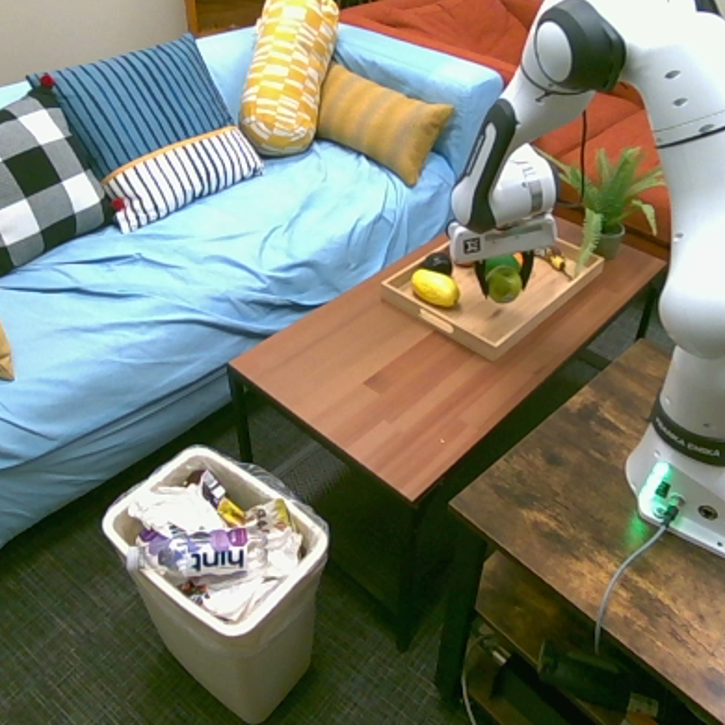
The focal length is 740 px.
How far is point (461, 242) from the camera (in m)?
1.357
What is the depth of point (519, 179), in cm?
118.4
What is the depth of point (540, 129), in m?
1.044
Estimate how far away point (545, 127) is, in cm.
104.3
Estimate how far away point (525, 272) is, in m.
1.422
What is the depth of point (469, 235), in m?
1.351
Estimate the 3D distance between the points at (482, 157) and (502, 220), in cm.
11.9
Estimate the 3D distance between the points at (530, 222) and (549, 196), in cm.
14.3
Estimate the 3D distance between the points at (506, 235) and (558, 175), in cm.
19.1
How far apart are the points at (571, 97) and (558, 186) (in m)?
0.225
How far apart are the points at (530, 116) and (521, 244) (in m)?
0.385
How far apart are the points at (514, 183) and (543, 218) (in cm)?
18.9
